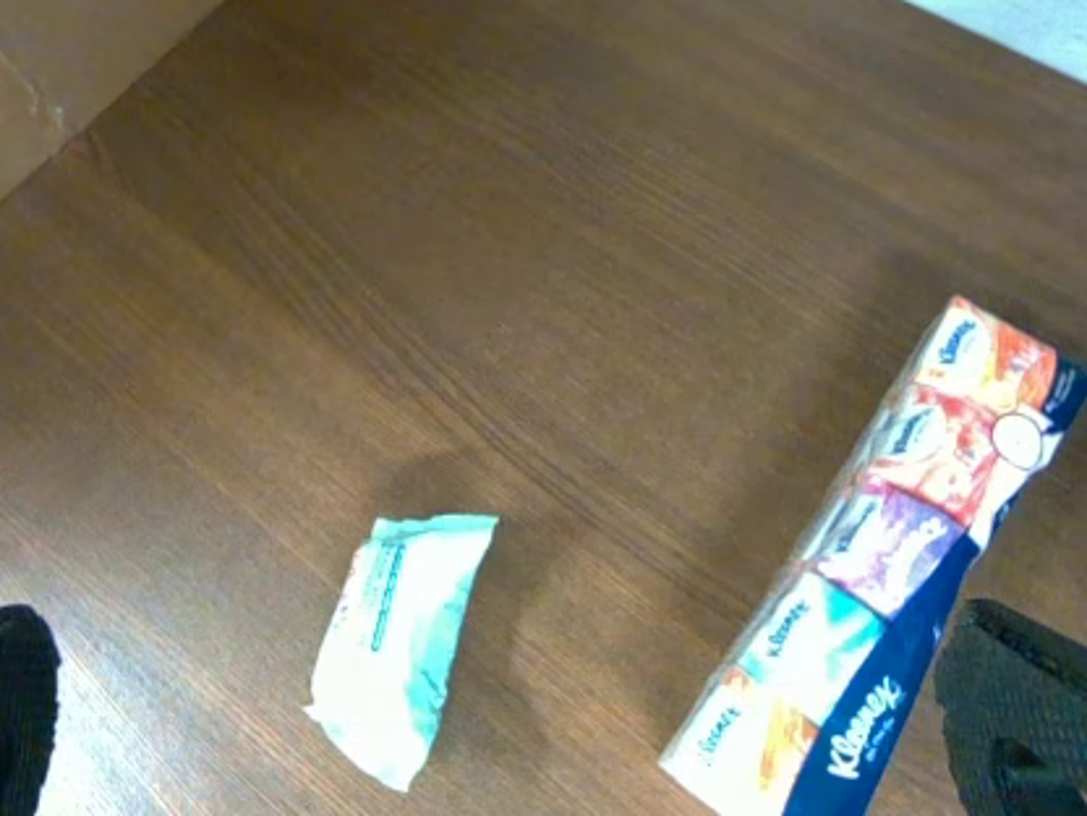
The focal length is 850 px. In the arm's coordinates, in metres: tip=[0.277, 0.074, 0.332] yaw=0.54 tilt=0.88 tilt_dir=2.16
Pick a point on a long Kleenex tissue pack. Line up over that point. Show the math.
Long Kleenex tissue pack: at (779, 751)
Going straight down, the gripper lands at: (571, 718)
Offset right in the picture ≈ 0.086 m
Offset up in the picture ≈ -0.013 m
Picture right, in the arm's axes = (cos(yaw), sin(yaw)) = (cos(0.54), sin(0.54)) = (0.858, 0.514)
Picture up, in the arm's axes = (-sin(yaw), cos(yaw)) = (-0.514, 0.858)
Move = offset right * picture right + offset up * picture up = 0.086 * (0.858, 0.514) + (-0.013) * (-0.514, 0.858) = (0.080, 0.033) m
Goal = tip + move = (0.277, 0.074) + (0.080, 0.033) = (0.357, 0.107) m
Distance to move = sqrt(0.080^2 + 0.033^2) = 0.087 m
Lined up before moving (within 0.02 m)? 0.087 >= 0.02, so no
